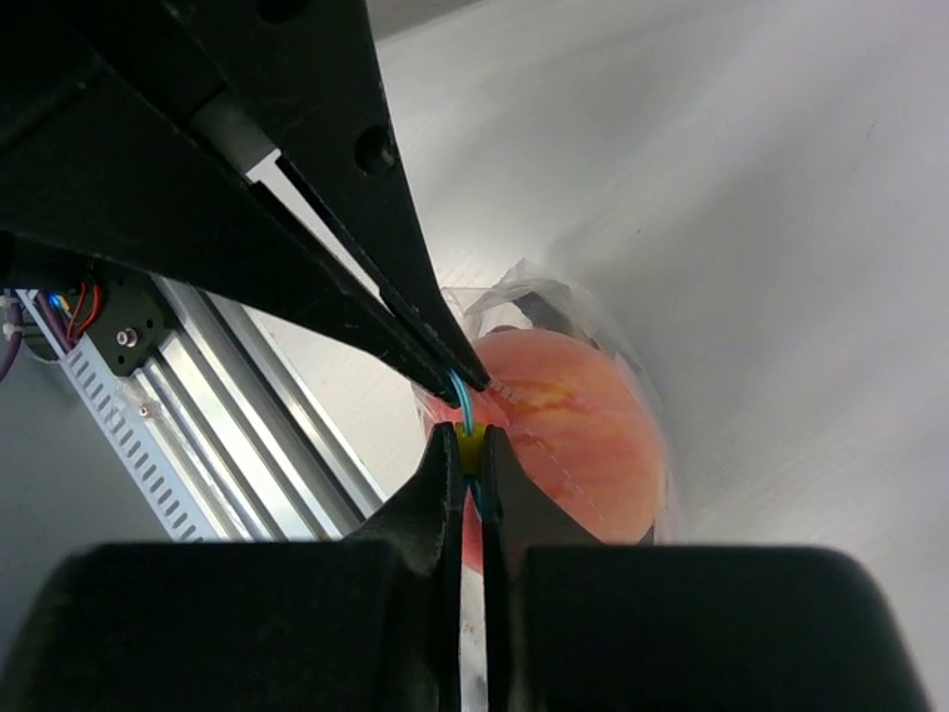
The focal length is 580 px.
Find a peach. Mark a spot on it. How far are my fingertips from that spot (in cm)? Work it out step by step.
Where the fingertips would meet: at (473, 438), depth ≈ 14.9 cm
Peach: at (584, 438), depth ≈ 16.1 cm
Forward = object depth - fingertip depth = 16.1 - 14.9 = 1.2 cm
Right of the fingertips ≈ 3.1 cm
Down from the fingertips ≈ 0.2 cm
Total distance = √(forward² + right² + down²) = √(1.2² + 3.1² + 0.2²) = 3.3 cm
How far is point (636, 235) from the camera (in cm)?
29.7
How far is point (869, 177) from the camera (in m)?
0.26
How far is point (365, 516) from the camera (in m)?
0.37
